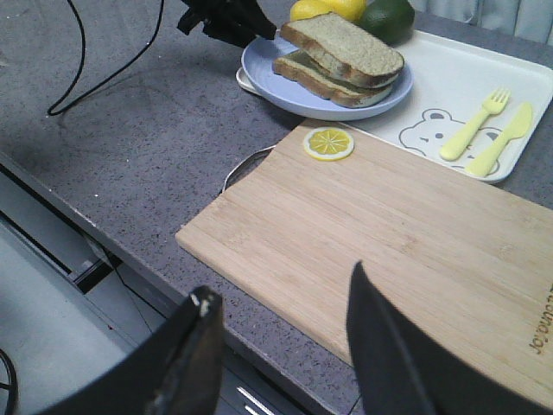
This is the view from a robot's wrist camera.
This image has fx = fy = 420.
Question: Which is closer to the camera if you compare pixel (245, 194) and pixel (308, 381)?
Answer: Pixel (308, 381) is closer.

Question: Which is closer to the camera if you compare pixel (530, 122) and pixel (193, 302)?
Answer: Pixel (193, 302) is closer.

Question: Which is closer to the camera if you compare pixel (517, 324) and pixel (454, 167)?
Answer: Pixel (517, 324) is closer.

